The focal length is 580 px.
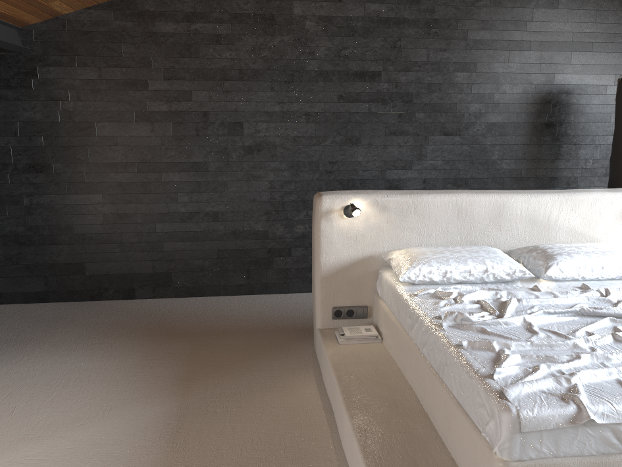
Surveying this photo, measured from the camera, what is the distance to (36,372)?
3.74m

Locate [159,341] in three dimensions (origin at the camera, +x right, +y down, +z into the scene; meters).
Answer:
(-1.10, 0.79, 4.25)

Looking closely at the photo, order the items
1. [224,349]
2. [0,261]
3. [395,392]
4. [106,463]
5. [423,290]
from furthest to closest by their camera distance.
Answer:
[0,261]
[224,349]
[423,290]
[395,392]
[106,463]

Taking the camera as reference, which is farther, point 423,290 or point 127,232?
point 127,232

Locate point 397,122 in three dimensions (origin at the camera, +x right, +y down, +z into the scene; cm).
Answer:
(77, -99, 522)

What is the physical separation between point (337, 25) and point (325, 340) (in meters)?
2.76

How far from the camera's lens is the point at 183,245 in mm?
5171

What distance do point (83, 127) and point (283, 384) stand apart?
2804 mm

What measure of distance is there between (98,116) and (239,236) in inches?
61.2

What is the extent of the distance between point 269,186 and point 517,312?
8.92 ft

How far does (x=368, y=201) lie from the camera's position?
3833mm

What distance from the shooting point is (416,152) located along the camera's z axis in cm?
530

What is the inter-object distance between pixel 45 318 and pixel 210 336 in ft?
4.76

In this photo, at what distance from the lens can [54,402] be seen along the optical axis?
336 cm

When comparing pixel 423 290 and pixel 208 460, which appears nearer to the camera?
pixel 208 460

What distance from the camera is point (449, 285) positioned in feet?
11.5

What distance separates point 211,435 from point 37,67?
11.1 ft

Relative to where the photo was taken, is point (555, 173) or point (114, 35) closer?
point (114, 35)

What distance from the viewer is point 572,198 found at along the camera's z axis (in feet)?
13.1

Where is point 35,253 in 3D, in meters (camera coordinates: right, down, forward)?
(-2.36, 0.17, 5.00)

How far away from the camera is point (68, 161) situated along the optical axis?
4.89 m

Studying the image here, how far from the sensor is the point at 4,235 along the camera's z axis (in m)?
4.94

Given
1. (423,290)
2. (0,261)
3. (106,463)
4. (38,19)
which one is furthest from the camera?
(0,261)
